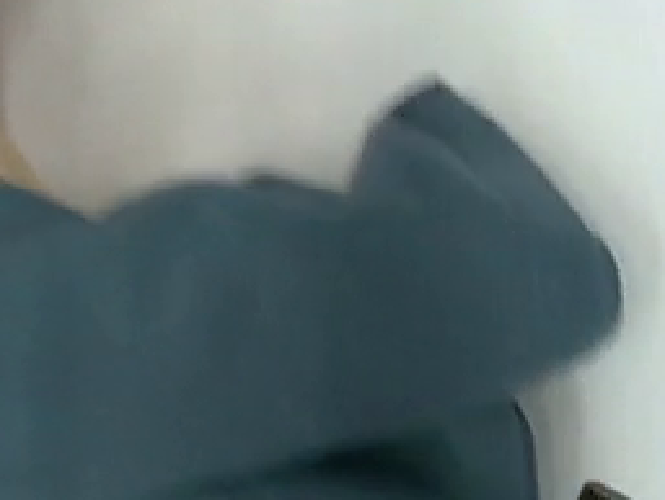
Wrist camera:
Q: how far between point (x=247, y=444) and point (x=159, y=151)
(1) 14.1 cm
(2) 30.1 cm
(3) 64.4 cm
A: 1
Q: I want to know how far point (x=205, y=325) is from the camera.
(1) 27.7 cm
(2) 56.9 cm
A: 1
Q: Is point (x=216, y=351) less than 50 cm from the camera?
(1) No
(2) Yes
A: 2
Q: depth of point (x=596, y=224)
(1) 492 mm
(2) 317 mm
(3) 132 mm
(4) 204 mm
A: 2
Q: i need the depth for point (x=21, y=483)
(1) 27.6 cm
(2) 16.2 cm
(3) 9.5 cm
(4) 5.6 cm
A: 1
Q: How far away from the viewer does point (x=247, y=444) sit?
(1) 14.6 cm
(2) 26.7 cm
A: 2
